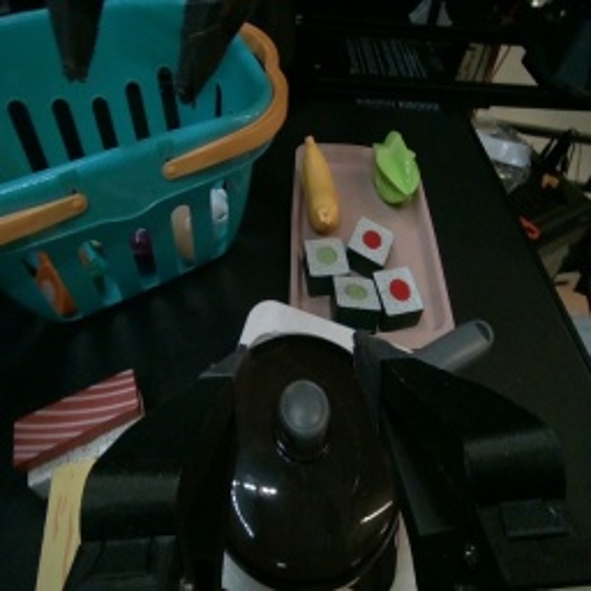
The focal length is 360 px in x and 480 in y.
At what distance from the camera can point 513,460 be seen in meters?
0.07

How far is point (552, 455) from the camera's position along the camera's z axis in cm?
7.2

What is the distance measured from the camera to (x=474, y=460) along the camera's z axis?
2.83 inches

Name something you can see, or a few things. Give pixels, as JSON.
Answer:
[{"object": "black lidded pot", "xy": [296, 416]}, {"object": "pink tray", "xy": [347, 185]}]
